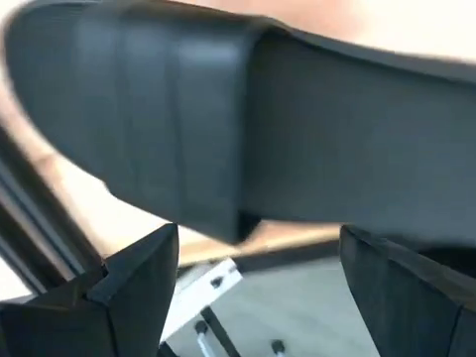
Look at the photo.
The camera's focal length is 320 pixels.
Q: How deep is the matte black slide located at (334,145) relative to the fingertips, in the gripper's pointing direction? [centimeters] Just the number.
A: 8.0
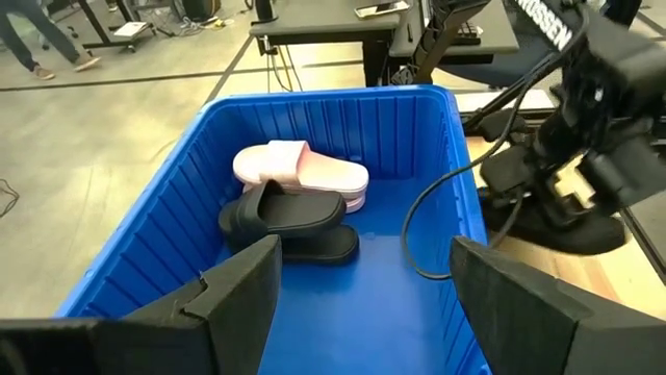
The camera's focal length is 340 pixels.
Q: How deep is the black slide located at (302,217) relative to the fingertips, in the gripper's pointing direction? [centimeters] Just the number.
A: 38.8
